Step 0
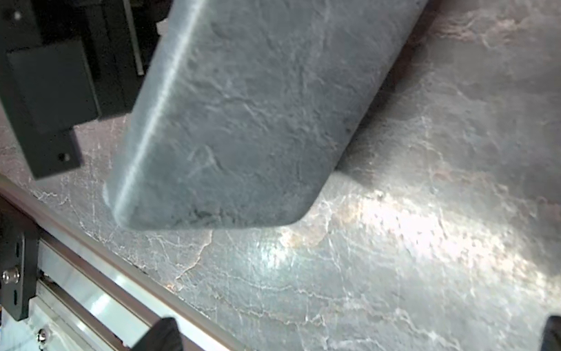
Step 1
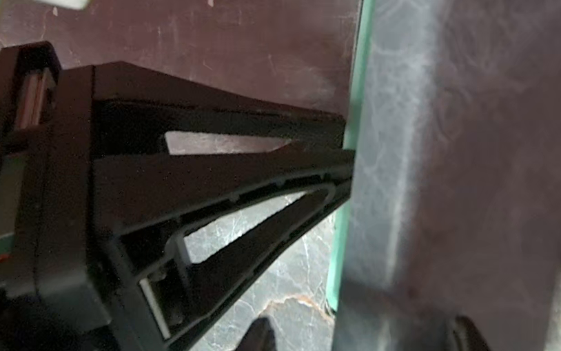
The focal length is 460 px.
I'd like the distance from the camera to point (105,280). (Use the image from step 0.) 0.34m
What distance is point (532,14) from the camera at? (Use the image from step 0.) 0.13m
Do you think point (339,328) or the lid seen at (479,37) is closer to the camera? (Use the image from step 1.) the lid seen at (479,37)
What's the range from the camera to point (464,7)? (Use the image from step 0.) 0.14m
